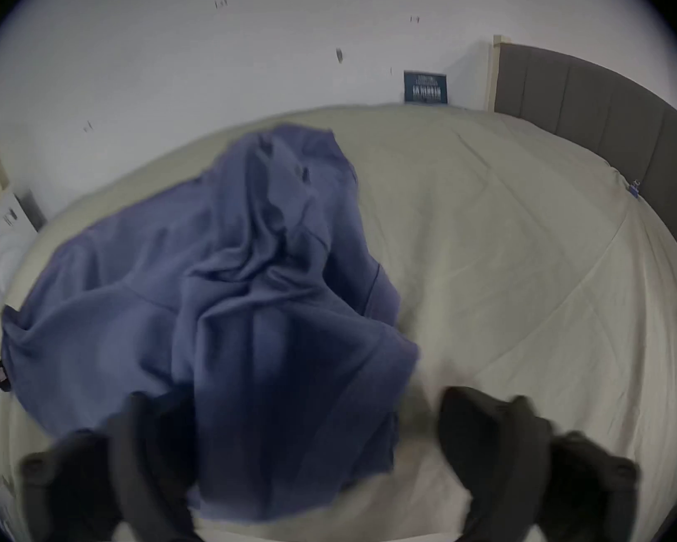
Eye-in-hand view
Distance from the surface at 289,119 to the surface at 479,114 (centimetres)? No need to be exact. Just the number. 55
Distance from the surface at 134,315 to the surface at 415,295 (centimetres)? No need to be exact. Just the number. 18
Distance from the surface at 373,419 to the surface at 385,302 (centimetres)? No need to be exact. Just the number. 6
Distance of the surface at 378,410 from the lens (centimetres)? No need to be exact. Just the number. 7
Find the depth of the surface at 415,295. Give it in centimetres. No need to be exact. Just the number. 13
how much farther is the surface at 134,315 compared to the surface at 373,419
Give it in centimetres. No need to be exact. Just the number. 4
